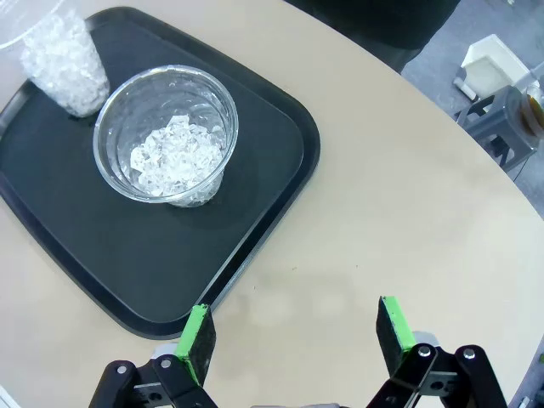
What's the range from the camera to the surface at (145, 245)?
26.8 centimeters
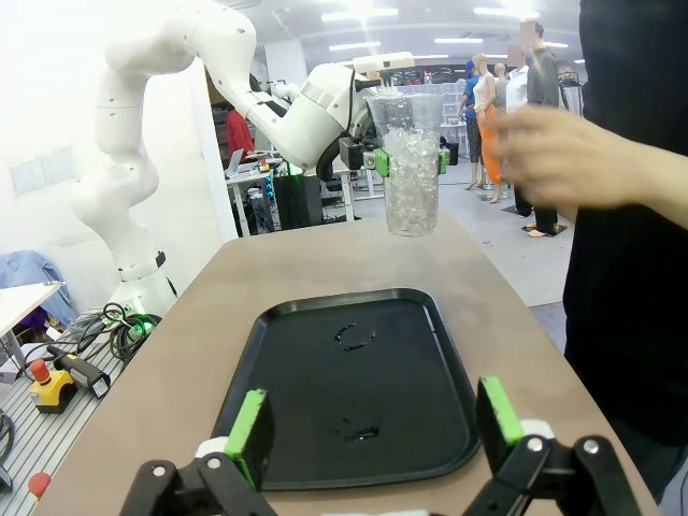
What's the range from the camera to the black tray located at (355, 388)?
39.9 centimeters
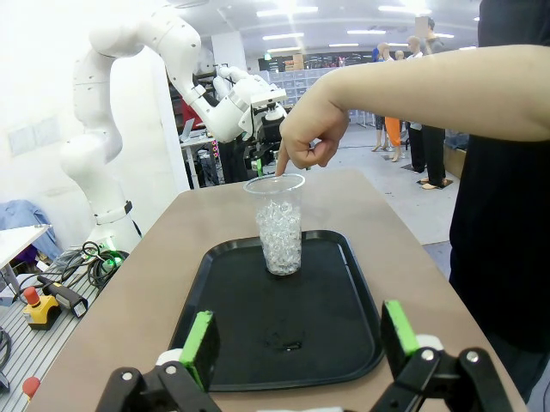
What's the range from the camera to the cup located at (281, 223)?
43.9 centimeters
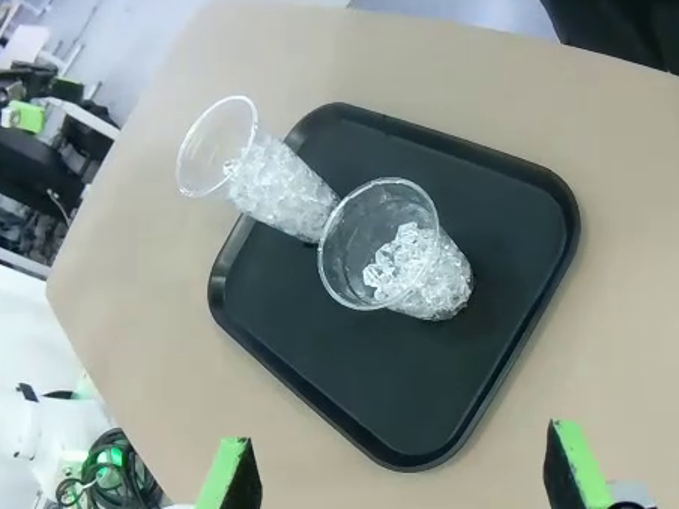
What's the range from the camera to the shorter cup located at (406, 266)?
37.2 centimeters
